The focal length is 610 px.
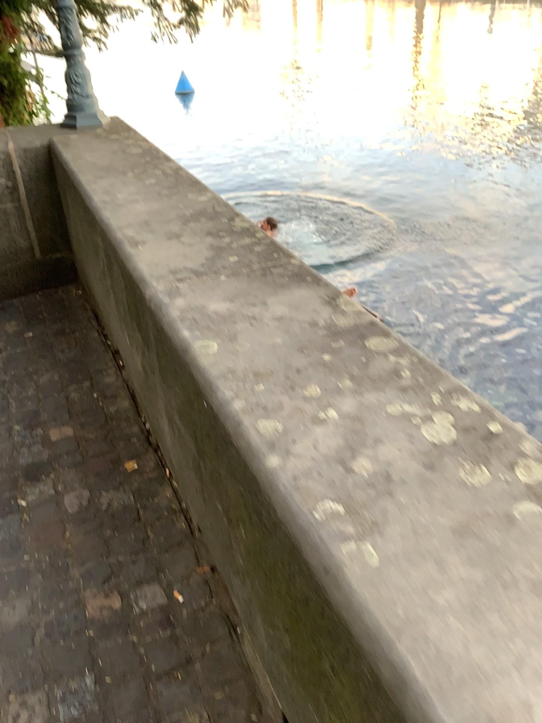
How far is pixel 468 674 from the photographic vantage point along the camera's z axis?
663 mm

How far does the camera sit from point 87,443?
2182mm

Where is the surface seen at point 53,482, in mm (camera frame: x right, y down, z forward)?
(-727, 411, 2012)

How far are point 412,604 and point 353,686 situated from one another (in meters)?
0.15

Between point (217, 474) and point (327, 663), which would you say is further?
point (217, 474)

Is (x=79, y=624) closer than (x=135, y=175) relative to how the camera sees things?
Yes

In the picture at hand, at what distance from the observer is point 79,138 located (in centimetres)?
299

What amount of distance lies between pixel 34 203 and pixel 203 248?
1810mm

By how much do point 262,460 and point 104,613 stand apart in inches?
34.6

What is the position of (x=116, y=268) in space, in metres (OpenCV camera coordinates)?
(-0.50, -0.29, 1.95)

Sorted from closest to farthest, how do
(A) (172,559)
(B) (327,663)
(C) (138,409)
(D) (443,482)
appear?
(B) (327,663), (D) (443,482), (A) (172,559), (C) (138,409)

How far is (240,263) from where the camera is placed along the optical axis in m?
1.64

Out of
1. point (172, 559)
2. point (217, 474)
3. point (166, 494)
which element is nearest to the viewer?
point (217, 474)

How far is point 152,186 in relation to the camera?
227cm

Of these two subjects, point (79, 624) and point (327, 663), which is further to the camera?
point (79, 624)

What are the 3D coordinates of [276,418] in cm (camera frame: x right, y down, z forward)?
(1, 10, 106)

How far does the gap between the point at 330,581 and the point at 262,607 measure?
426mm

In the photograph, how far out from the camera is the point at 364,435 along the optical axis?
3.34 feet

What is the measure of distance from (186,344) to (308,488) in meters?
0.50

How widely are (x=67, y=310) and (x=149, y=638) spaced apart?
2.05 metres

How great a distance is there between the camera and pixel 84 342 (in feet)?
9.36

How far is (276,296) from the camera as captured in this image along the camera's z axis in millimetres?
1453

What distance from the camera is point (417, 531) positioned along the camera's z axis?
2.75 ft
